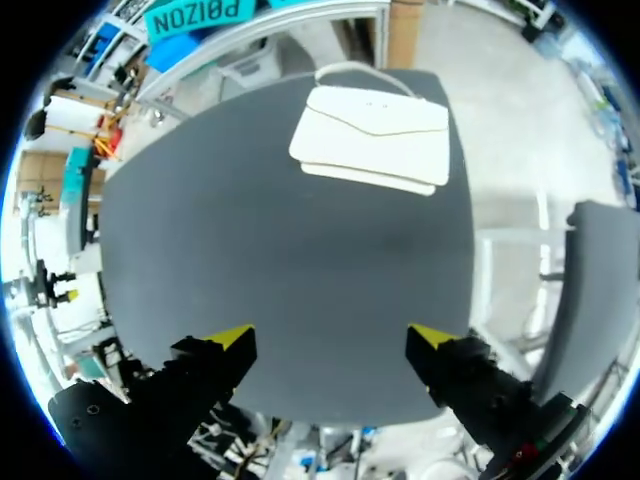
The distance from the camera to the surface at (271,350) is 34.0 cm.
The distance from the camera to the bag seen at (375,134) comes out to 22.3 cm.
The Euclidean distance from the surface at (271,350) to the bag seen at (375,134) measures 37.5 cm.
